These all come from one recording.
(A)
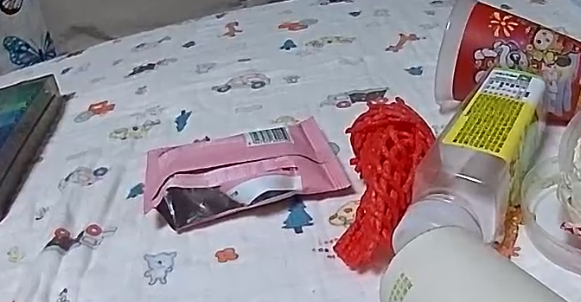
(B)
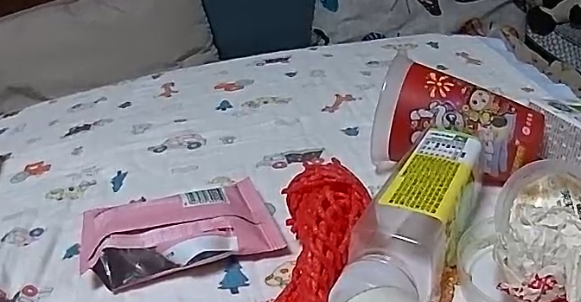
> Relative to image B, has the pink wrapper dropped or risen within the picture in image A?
risen
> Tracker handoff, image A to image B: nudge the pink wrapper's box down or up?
down
